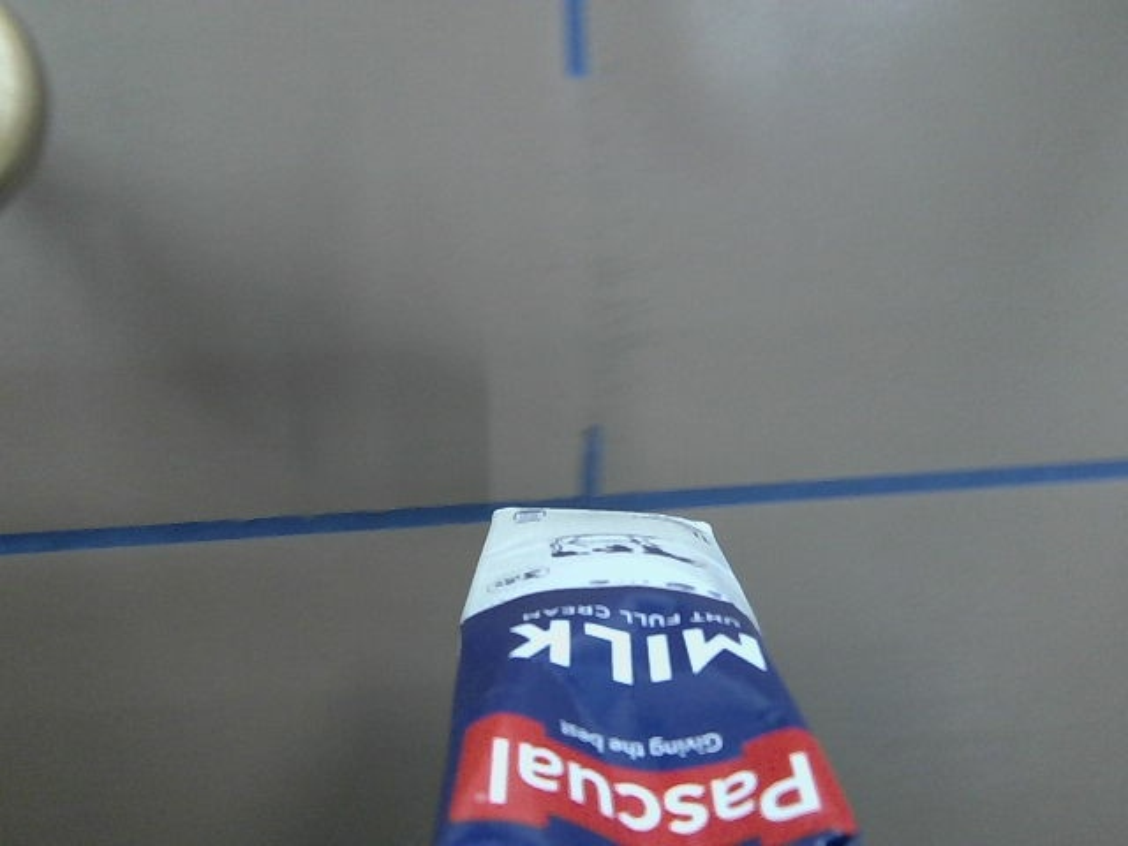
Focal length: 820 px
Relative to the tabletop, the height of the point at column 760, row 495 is 0 cm.
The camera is 40 cm above the tabletop.
